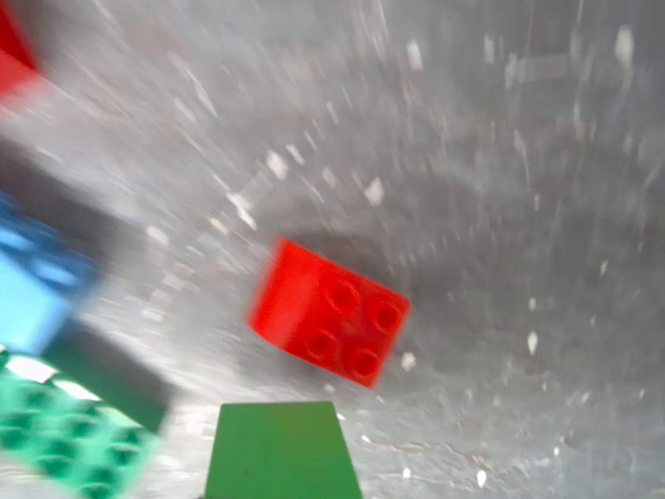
width of the square red brick at column 329, row 313: 3.2cm
camera range to the small green brick at column 283, row 459: 9.1cm
the square red brick at column 329, row 313 overall length: 4.9cm
